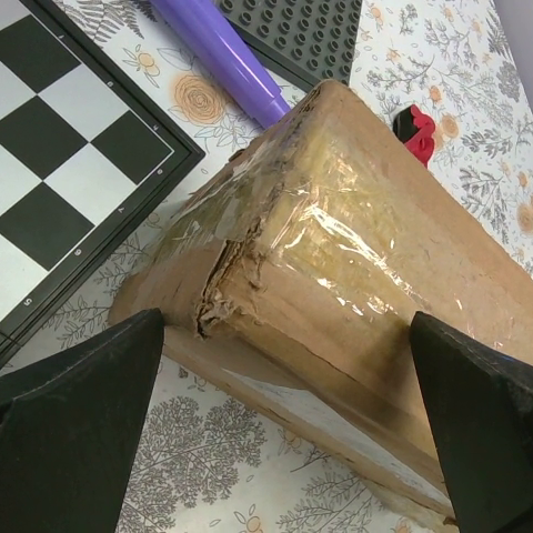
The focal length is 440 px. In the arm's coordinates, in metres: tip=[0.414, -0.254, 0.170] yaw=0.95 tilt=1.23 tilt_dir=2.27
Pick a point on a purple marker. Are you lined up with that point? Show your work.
Purple marker: at (197, 21)
Going straight down, the gripper lands at: (287, 323)
Error right in the image ≈ -0.003 m
Error up in the image ≈ 0.221 m
Image right, in the arm's axes = (cos(yaw), sin(yaw)) = (cos(0.95), sin(0.95)) = (0.582, 0.813)
Image up, in the arm's axes = (-sin(yaw), cos(yaw)) = (-0.813, 0.582)
Move = error right × image right + error up × image up = -0.003 × (0.582, 0.813) + 0.221 × (-0.813, 0.582) = (-0.181, 0.126) m
Goal = tip + move = (0.414, -0.254) + (-0.181, 0.126) = (0.233, -0.128) m
Length of the move = √((-0.181)² + 0.126²) = 0.221 m
Lined up (within 0.02 m)? 0.221 ≥ 0.02, so no
